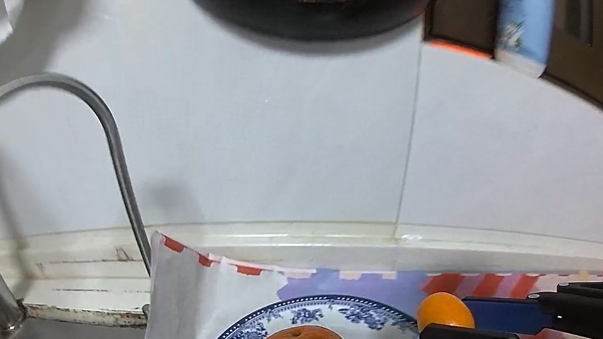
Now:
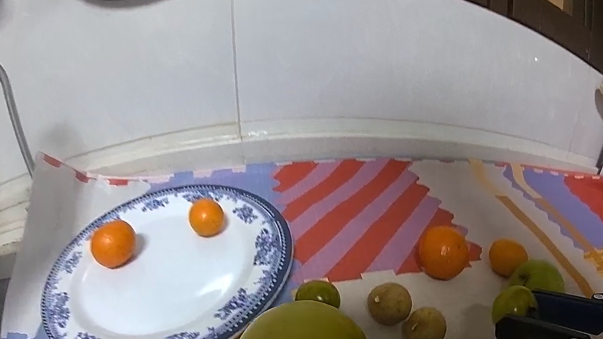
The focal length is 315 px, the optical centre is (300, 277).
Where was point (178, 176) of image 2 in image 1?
[321, 274]
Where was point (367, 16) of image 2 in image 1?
[537, 126]
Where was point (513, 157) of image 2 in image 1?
out of view
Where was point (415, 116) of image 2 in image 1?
[549, 230]
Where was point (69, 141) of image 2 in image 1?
[182, 206]
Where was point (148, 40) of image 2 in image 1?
[308, 104]
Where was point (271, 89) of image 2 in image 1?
[437, 193]
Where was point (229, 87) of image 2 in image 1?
[395, 183]
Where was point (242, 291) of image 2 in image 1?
out of view
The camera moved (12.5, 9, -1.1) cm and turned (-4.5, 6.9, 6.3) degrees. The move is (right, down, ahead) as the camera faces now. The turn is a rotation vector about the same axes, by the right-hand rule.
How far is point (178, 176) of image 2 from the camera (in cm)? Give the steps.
Same point in image 1: (321, 274)
Lens distortion: too large to triangulate
Depth: about 33.9 cm
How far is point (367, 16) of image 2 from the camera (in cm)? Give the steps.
Same point in image 1: (537, 126)
Lens distortion: too large to triangulate
Depth: about 25.3 cm
